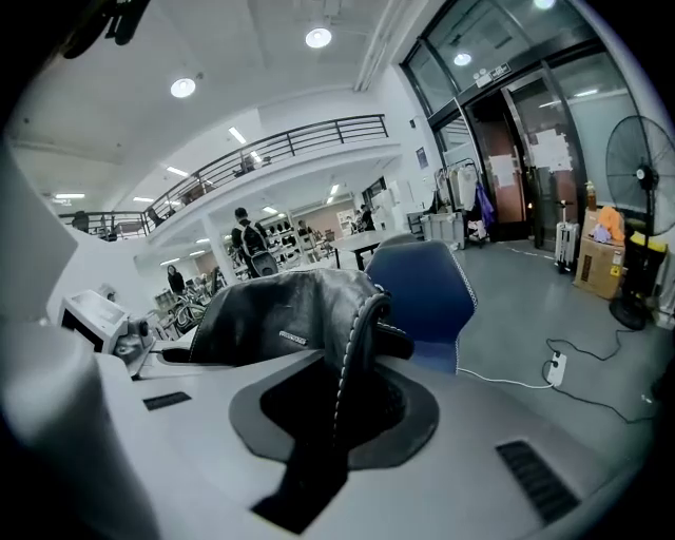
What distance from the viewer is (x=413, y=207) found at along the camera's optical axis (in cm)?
382.9

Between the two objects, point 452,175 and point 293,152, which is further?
point 293,152

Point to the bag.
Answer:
(286, 317)

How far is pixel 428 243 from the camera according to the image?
51.8cm

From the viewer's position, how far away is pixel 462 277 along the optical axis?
0.423 metres

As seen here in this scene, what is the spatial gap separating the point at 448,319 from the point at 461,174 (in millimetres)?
2959

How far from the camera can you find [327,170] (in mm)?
3688

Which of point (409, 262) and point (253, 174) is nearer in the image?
point (409, 262)

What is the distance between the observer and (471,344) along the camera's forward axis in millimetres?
853

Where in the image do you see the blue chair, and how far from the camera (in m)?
[422,285], 0.524 m

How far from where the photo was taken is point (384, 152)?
3425mm

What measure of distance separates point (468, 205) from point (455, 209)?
86.5 cm

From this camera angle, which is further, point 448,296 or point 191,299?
point 191,299

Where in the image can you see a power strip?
[553,368]

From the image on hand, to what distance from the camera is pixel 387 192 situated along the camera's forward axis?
4.273 metres

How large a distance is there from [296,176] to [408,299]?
3.864 m

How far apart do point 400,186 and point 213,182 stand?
4.922 meters

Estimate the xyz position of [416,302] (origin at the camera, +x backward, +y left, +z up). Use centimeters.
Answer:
(-54.9, -28.4, -11.0)

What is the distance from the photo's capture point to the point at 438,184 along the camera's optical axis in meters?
2.752

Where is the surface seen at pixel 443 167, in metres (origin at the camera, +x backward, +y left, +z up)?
(-2.688, -2.237, 2.249)
